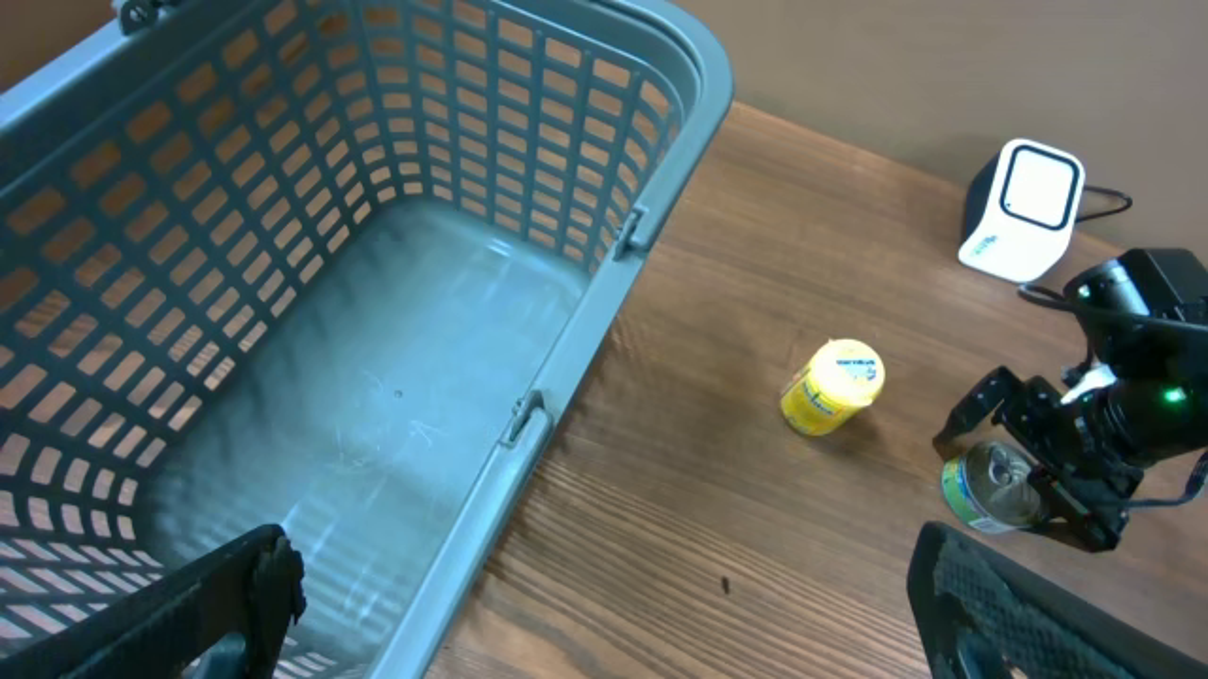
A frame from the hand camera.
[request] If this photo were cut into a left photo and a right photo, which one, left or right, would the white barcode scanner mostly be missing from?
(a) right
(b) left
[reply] (b)
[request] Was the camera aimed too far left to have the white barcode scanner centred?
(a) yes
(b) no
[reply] (a)
